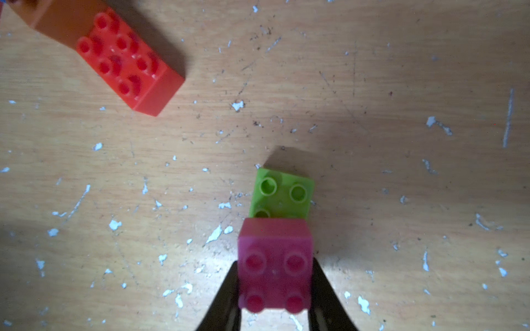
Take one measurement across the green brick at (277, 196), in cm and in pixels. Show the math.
Physical span: about 3.1 cm
Edge pixels: (253, 192), (310, 203)
Span in pixels = sqrt((310 - 253)^2 + (203 - 192)^2) = 58 px
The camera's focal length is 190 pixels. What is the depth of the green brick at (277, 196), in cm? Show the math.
Depth = focal length * physical span / span in pixels = 190 * 3.1 / 58 = 10.2 cm
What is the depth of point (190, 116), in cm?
12.4
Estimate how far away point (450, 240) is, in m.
0.112
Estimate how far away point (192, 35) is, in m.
0.122
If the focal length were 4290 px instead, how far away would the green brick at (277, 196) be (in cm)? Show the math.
Depth = focal length * physical span / span in pixels = 4290 * 3.1 / 58 = 229.3 cm
